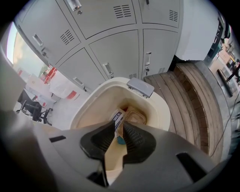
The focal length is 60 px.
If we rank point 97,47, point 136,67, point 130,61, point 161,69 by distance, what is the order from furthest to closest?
point 161,69
point 136,67
point 130,61
point 97,47

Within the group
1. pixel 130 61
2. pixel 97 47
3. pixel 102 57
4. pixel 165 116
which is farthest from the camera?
pixel 130 61

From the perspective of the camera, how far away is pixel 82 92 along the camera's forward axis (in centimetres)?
57.5

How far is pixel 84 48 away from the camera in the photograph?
0.756 ft

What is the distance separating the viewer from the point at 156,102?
0.376ft

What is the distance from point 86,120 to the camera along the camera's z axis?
0.557 feet

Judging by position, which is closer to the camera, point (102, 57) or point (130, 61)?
point (102, 57)

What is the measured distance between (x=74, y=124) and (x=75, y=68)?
0.38 metres

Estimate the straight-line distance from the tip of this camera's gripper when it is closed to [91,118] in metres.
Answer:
0.13

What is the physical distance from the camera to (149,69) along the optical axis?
16.83 inches

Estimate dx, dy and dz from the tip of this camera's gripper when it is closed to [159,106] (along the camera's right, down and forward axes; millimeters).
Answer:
(96, -24, 5)

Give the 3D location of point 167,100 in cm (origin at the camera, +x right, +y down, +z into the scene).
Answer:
(36.9, 5.2, 35.8)

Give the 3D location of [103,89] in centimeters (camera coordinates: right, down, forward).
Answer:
(-5.3, -1.3, 17.3)

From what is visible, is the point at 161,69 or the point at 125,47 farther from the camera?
the point at 161,69

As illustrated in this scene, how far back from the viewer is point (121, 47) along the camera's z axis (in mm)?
265

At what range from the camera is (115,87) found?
175 millimetres

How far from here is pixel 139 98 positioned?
145mm

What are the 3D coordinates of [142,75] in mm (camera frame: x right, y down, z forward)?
(217, -169, 494)

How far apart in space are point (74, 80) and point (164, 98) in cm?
76.4

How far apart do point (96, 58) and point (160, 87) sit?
0.53m

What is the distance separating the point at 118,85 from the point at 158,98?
0.367ft

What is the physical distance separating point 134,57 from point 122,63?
0.09 metres

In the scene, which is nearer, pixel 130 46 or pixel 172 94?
pixel 130 46

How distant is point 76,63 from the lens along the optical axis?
293 mm

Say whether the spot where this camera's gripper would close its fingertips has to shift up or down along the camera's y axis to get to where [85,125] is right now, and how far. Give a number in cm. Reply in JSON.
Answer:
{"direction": "down", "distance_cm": 6.1}

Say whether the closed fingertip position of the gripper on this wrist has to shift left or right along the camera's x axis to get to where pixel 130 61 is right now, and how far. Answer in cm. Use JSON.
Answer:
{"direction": "right", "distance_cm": 7.8}

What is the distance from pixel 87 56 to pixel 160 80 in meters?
0.59
